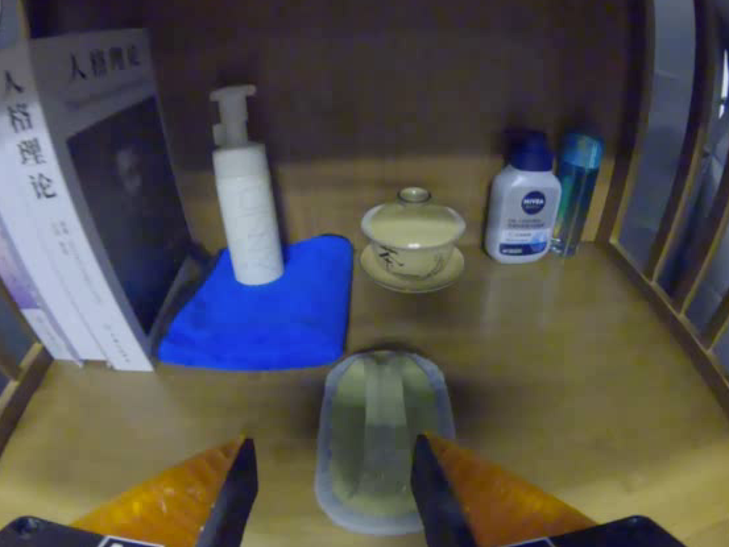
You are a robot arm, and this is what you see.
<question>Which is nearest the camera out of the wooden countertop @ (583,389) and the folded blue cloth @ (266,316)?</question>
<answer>wooden countertop</answer>
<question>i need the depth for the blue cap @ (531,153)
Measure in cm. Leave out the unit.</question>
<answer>31.7</answer>
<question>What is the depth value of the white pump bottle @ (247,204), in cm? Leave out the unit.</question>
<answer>33.2</answer>
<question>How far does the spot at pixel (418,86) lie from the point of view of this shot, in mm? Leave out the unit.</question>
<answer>318</answer>
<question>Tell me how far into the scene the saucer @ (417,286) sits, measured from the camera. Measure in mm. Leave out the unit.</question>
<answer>340</answer>
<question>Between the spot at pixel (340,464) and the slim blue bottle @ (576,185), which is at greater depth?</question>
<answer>slim blue bottle @ (576,185)</answer>
